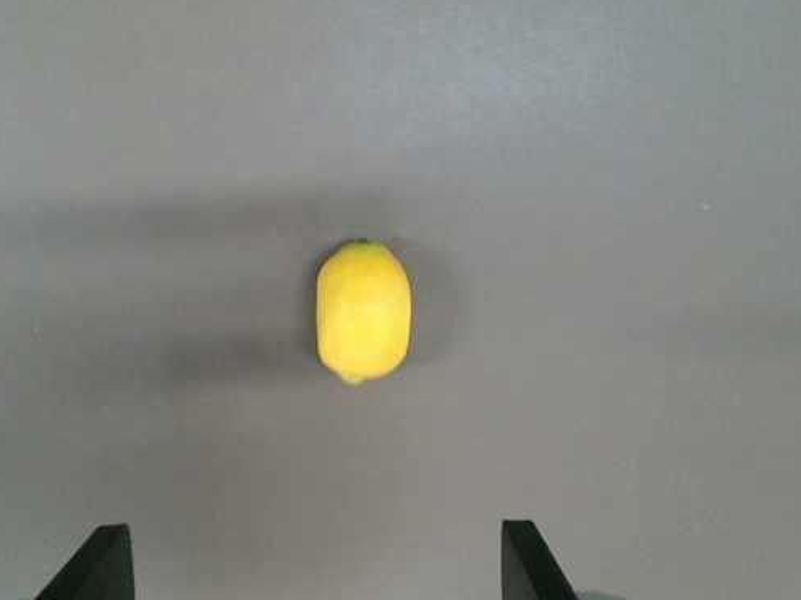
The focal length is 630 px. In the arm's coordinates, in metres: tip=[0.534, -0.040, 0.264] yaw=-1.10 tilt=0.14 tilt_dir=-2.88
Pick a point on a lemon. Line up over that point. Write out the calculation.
Lemon: pixel (363, 311)
Going straight down, the gripper lands at: (347, 313)
Offset right in the image ≈ 0.009 m
Offset up in the image ≈ 0.001 m
Image right, in the arm's axes = (cos(yaw), sin(yaw)) = (cos(-1.10), sin(-1.10)) = (0.454, -0.891)
Image up, in the arm's axes = (-sin(yaw), cos(yaw)) = (0.891, 0.454)
Move = offset right * image right + offset up * image up = 0.009 * (0.454, -0.891) + 0.001 * (0.891, 0.454) = (0.005, -0.008) m
Goal = tip + move = (0.534, -0.040) + (0.005, -0.008) = (0.539, -0.048) m
Distance to move = sqrt(0.005^2 + (-0.008)^2) = 0.009 m
Lined up already (within 0.02 m)? 0.009 < 0.02, so yes
